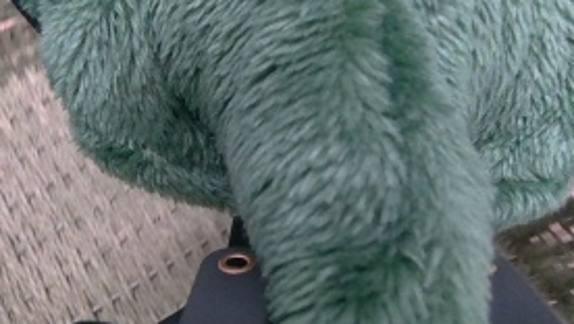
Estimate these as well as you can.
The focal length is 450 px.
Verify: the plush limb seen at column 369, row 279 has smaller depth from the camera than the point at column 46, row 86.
yes
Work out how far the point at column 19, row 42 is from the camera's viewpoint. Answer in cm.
28.9 centimetres
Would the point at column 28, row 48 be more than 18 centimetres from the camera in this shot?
yes
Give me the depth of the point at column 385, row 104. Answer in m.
0.061 metres
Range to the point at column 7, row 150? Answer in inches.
10.3 inches
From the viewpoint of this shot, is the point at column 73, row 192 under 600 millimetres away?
yes
